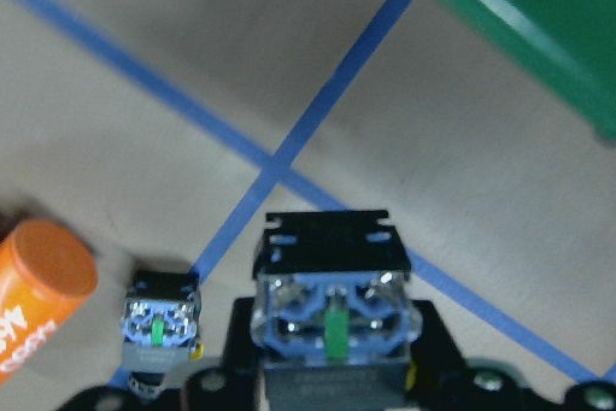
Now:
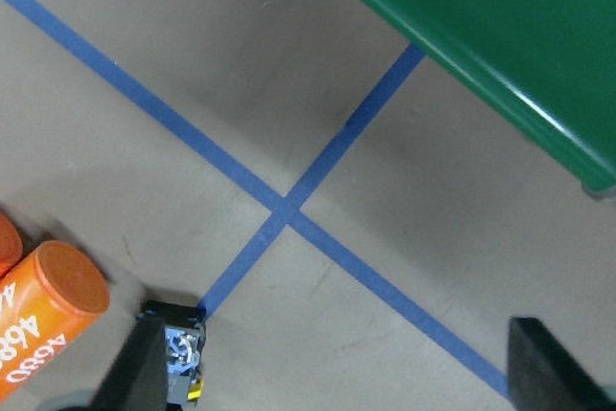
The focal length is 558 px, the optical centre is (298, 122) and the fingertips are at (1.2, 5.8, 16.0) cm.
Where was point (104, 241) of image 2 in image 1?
[84, 213]
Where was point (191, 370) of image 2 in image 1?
[189, 341]
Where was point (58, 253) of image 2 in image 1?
[36, 236]
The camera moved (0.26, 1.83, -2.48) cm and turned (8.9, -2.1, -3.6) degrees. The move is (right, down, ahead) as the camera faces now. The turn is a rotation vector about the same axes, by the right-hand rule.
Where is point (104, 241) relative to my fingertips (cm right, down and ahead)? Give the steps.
Match in image 1: (84, 213)
Lens distortion: small
With the camera's turn undone = (84, 213) rotated by (-8.9, 2.1, 3.6) degrees = (92, 290)
Disparity in y = 290 - 241 = 49 px
Pixels from centre = 290 - 122 = 168 px
Depth = (focal length * move down - pixels from centre * move ahead) / disparity = (558 * 1.83 - 168 * (-2.48)) / 49 = (1021.14 - (-416.64)) / 49 = 1437.78 / 49 = 29.3 cm
Right of the camera = (x - centre x) * depth / focal length = (104 - 298) * 29.3 / 558 = -10.2 cm
Down from the camera = (y - centre y) * depth / focal length = (241 - 122) * 29.3 / 558 = 6.2 cm
Offset = (right, down, depth) - fingertips = (-10.2, 6.2, 29.3) - (1.2, 5.8, 16.0) = (-11.4, 0.4, 13.3) cm
Between the fingers? no
